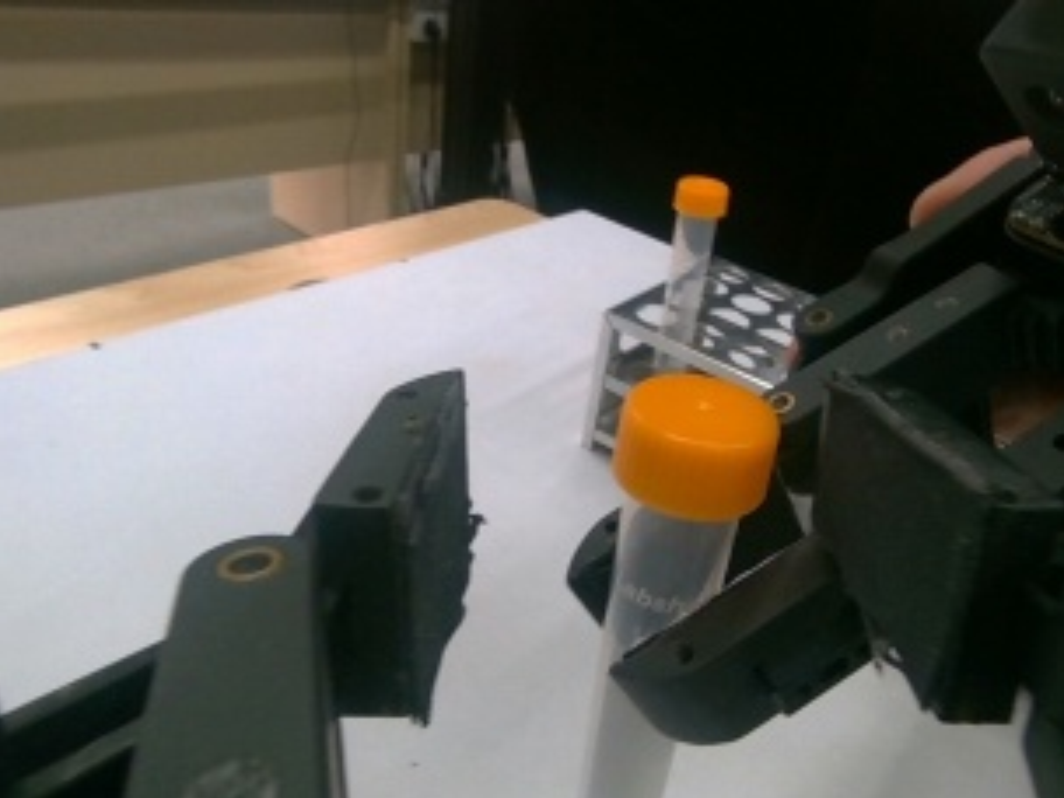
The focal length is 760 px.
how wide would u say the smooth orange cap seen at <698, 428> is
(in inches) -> Roughly 0.8in.
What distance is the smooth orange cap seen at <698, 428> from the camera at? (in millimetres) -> Somewhere near 98mm.
